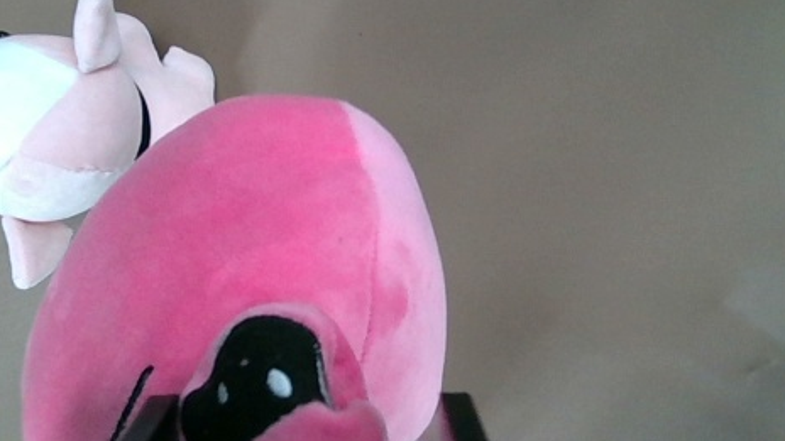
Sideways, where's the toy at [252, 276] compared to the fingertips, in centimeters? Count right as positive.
-1.4

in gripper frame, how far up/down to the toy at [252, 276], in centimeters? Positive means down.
-3.6

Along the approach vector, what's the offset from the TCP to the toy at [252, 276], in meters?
0.005

